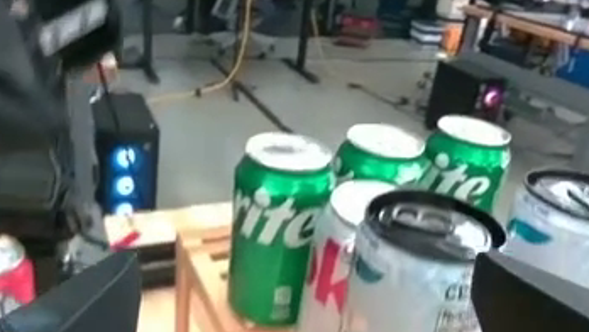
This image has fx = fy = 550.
Input: If the robot picked up the green Sprite can @ x=285, y=182, which horizontal direction would it need to carry it to reach the silver cola can @ x=410, y=327?
Output: right
Input: For the tall silver can @ x=579, y=219 to reach the silver cola can @ x=410, y=327, which vertical direction in the image does it need to move?
Output: down
Input: Moving the tall silver can @ x=579, y=219 toward the green Sprite can @ x=285, y=182: is that a move to the left or to the right in this view?
Output: left
